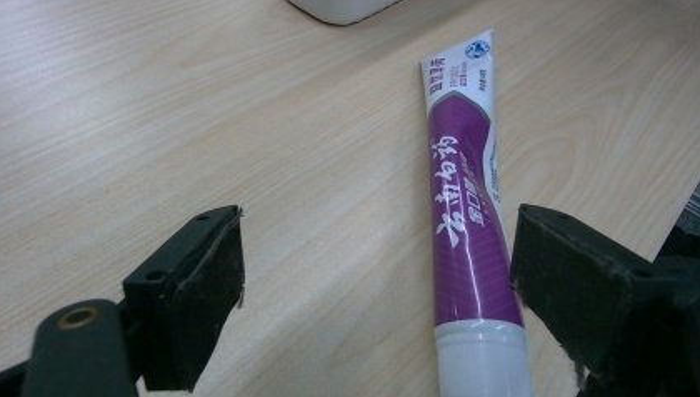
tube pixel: column 465, row 190
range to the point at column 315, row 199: 16.2 centimeters
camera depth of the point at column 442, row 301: 12.2 centimeters
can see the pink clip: no
